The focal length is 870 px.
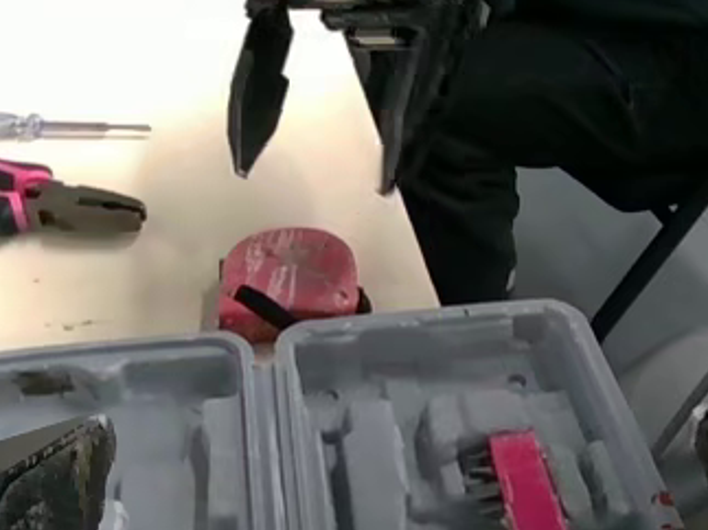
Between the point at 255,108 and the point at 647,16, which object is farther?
the point at 647,16

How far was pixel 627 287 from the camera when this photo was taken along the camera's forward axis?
1.029 m

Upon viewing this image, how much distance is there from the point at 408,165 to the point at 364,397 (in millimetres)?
92

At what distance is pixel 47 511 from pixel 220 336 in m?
0.241

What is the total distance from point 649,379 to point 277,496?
0.233 metres

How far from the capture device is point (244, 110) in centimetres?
36.1

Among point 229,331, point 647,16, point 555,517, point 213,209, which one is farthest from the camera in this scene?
point 647,16

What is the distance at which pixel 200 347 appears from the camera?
0.317 m

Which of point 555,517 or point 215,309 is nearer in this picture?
point 555,517

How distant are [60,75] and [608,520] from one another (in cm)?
40.5

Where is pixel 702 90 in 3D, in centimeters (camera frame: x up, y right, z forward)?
(17.2, 34.9, 89.8)

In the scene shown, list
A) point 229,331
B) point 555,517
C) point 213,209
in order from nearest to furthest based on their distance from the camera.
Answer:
point 555,517, point 229,331, point 213,209

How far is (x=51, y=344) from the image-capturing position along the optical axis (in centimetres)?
33.8

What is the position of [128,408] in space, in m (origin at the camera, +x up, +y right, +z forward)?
(-0.052, -0.080, 0.306)

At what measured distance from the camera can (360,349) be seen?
32.1cm

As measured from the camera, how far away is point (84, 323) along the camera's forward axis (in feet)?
1.141

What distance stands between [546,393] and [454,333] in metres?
0.040

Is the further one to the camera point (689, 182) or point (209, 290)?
point (689, 182)

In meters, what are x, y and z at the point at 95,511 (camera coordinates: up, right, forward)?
(-0.026, -0.028, 0.090)

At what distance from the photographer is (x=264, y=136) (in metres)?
0.375

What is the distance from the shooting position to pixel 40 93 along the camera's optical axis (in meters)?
0.502

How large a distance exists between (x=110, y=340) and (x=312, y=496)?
10.3 centimetres

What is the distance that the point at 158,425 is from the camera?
29.7cm
